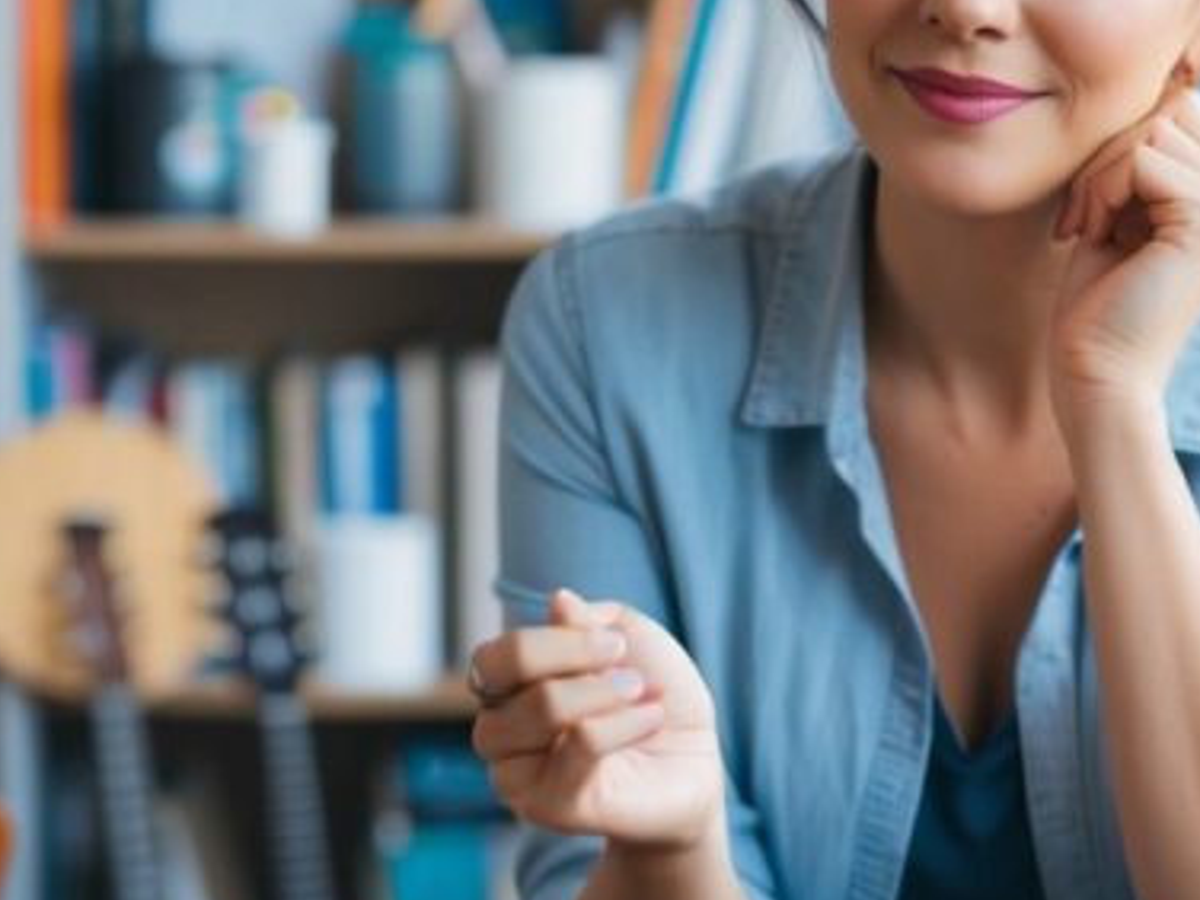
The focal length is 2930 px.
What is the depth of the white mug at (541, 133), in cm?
276.0
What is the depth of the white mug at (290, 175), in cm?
276.4
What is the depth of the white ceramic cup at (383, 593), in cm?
276.2
